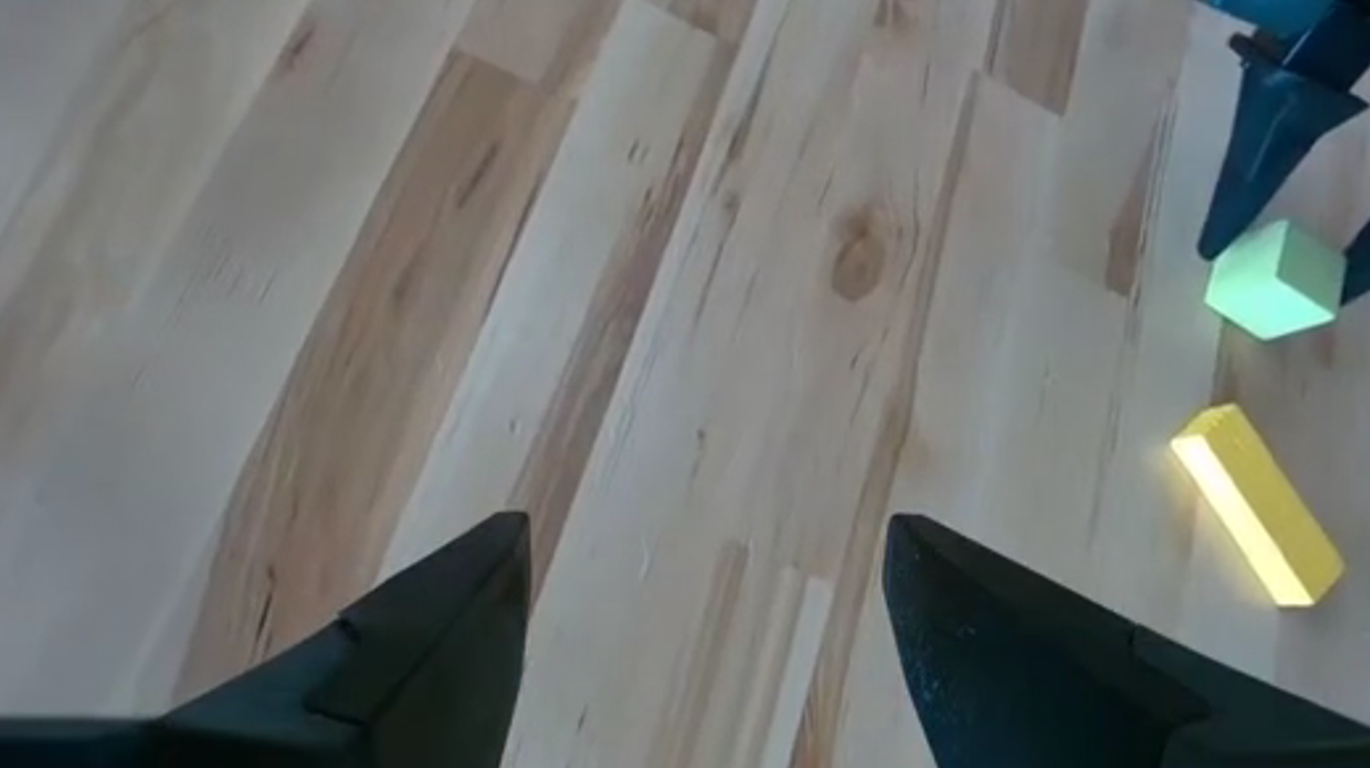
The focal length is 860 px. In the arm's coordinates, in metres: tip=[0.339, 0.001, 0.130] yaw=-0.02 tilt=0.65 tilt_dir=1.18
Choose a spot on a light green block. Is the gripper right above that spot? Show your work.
Light green block: pixel (1276, 286)
Spot straight below the gripper: (546, 599)
Gap right in the image ≈ 0.269 m
Gap up in the image ≈ 0.116 m
Image right, in the arm's axes = (cos(yaw), sin(yaw)) = (cos(-0.02), sin(-0.02)) = (1.000, -0.020)
Image up, in the arm's axes = (-sin(yaw), cos(yaw)) = (0.020, 1.000)
Move = gap right · image right + gap up · image up = 0.269 · (1.000, -0.020) + 0.116 · (0.020, 1.000) = (0.271, 0.111) m
Goal = tip + move = (0.339, 0.001) + (0.271, 0.111) = (0.610, 0.112) m
Length of the move = √(0.271² + 0.111²) = 0.293 m
Lined up (within 0.02 m)? 0.293 ≥ 0.02, so no
